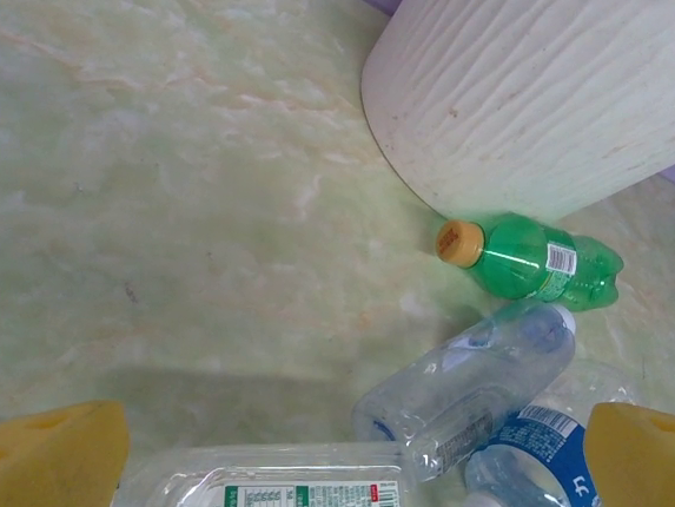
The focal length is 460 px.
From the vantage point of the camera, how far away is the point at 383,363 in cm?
28.0

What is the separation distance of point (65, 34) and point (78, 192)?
0.106 metres

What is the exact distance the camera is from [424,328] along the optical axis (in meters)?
0.307

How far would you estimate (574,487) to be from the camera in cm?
22.6

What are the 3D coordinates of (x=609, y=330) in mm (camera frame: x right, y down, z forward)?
(247, 70, 411)

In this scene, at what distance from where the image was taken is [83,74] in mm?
264

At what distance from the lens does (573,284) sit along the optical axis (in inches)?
12.85

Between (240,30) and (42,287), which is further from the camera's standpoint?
(240,30)

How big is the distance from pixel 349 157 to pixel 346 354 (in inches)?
5.81

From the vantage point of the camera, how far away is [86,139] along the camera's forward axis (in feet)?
0.816

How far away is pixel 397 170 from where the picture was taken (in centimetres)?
35.6

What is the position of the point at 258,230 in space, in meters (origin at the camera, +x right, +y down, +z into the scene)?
(-0.047, -0.014, 0.277)

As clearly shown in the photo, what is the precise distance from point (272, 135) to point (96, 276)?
14.8 centimetres

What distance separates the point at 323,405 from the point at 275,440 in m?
0.033

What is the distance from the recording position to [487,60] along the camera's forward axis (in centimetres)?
26.7

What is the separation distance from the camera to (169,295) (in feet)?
0.772

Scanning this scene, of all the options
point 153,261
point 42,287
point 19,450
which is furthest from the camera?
point 153,261

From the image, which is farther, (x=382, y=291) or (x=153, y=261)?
(x=382, y=291)

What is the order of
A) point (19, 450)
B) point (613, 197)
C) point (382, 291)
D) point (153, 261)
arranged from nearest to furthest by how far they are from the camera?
point (19, 450), point (153, 261), point (382, 291), point (613, 197)

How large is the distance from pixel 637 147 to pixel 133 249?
0.287 metres

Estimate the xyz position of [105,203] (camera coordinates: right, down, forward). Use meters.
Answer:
(-0.119, -0.026, 0.239)

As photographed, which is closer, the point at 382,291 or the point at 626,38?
the point at 626,38

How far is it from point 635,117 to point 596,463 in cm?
22.3
